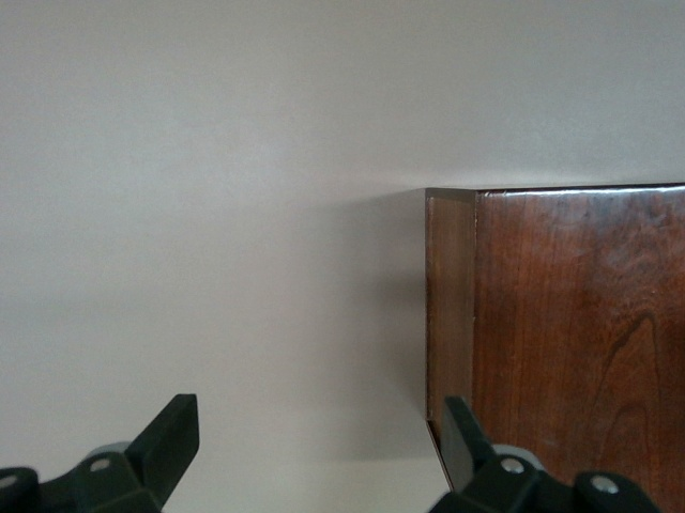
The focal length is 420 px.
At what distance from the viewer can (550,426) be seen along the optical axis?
0.393 meters

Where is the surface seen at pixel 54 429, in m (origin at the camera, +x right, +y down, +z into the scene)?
(-0.439, 0.253, 0.618)

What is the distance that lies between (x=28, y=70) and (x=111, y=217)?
209 millimetres

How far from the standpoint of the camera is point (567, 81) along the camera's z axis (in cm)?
53.9

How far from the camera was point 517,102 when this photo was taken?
1.781 ft

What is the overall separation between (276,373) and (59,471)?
0.373m

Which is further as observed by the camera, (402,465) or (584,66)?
(402,465)

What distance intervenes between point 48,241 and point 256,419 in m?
0.387

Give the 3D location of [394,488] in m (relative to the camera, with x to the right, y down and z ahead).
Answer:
(0.076, 0.356, 0.643)

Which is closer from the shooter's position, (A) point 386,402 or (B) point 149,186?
(B) point 149,186

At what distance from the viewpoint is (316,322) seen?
595 millimetres

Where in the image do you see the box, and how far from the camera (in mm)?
(578, 322), 374 mm

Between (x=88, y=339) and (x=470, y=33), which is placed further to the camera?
(x=88, y=339)

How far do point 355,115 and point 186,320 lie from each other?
1.210 feet

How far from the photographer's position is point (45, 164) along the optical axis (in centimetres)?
55.1

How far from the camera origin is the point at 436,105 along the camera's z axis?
0.543 meters

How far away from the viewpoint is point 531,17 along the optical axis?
20.64 inches

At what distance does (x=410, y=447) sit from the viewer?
2.070 ft
